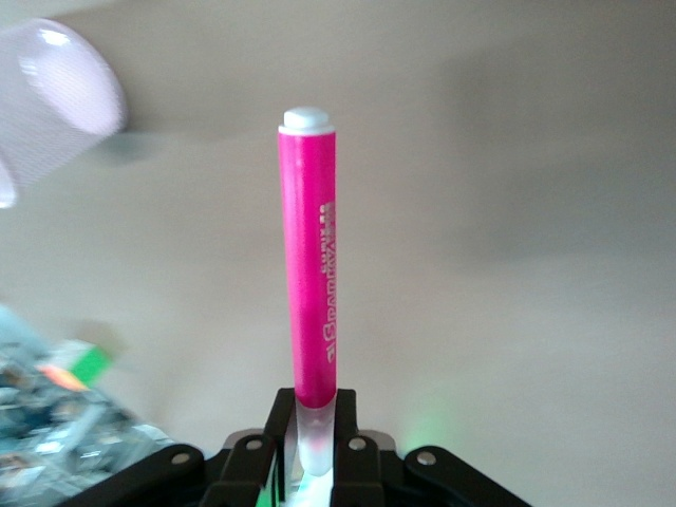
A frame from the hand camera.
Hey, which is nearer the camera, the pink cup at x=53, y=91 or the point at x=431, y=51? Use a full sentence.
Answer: Of the pink cup at x=53, y=91 and the point at x=431, y=51, the camera is closer to the point at x=431, y=51.
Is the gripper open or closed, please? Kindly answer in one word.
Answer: Closed
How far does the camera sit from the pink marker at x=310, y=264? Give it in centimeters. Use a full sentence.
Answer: The scene depth at the pink marker at x=310, y=264 is 11.4 centimeters.
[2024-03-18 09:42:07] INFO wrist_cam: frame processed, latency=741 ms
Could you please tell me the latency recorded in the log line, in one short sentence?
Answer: The recorded latency is 741 ms.
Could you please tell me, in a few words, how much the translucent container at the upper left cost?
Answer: Can't tell from the photo
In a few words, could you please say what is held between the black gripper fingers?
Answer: A pink marker
